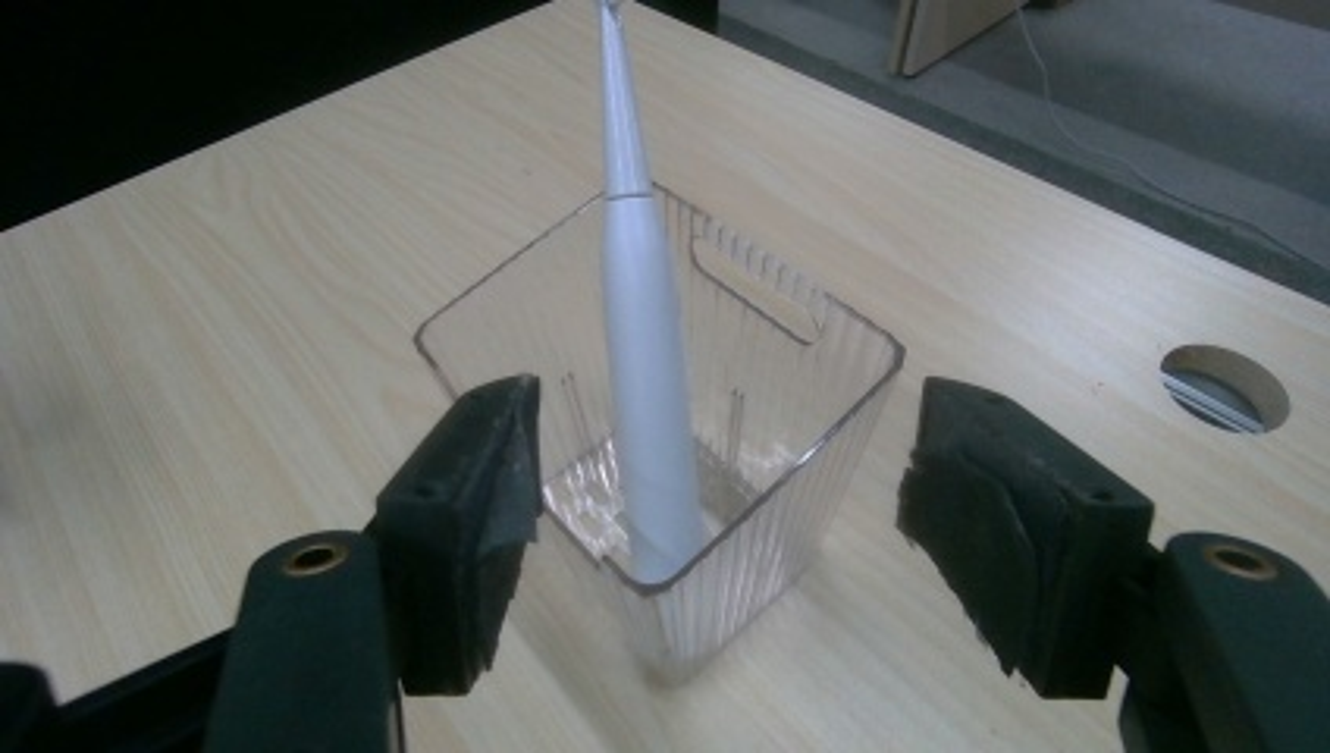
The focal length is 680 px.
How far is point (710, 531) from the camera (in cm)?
26.7
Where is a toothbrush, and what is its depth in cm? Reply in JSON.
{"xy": [644, 337], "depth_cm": 20.8}
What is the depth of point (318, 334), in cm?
34.6
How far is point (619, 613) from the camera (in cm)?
19.9
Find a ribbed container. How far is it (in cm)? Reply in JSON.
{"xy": [792, 362], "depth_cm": 21.2}
